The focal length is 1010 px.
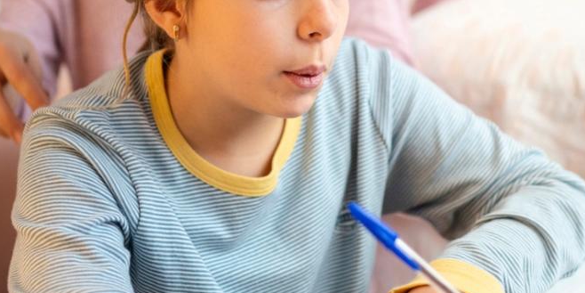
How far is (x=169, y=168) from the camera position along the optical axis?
30.5 inches

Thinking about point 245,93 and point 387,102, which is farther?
point 387,102

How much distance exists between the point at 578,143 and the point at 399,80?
262mm

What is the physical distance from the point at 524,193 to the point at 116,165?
0.34 metres

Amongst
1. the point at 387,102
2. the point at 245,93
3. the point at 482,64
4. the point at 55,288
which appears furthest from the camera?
the point at 482,64

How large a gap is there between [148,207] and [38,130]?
10 centimetres

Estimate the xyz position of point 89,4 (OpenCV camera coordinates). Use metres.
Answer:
(-0.24, -0.17, 1.19)

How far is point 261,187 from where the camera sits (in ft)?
2.66

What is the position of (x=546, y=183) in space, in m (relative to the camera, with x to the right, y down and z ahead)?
(0.22, 0.03, 0.87)

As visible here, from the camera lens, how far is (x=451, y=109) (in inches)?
36.0

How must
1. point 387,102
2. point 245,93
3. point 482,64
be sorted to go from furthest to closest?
point 482,64
point 387,102
point 245,93

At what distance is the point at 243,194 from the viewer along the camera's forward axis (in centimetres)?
80

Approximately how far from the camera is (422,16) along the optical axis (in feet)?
4.37

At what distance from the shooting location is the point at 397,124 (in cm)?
91

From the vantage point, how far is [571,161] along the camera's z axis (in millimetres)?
1068

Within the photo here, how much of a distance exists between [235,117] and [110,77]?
0.35ft

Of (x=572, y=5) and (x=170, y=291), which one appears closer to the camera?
(x=170, y=291)

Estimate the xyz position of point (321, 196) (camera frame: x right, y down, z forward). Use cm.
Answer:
(2, 4, 87)

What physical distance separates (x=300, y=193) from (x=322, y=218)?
0.03 metres

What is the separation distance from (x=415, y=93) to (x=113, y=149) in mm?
301

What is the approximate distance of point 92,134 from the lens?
29.1 inches

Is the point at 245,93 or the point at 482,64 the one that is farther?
the point at 482,64

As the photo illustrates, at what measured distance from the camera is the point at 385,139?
0.89 meters
